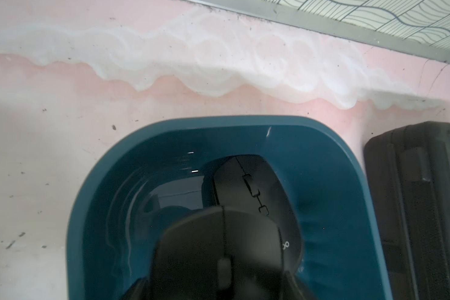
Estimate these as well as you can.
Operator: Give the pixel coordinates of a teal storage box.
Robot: (80, 217)
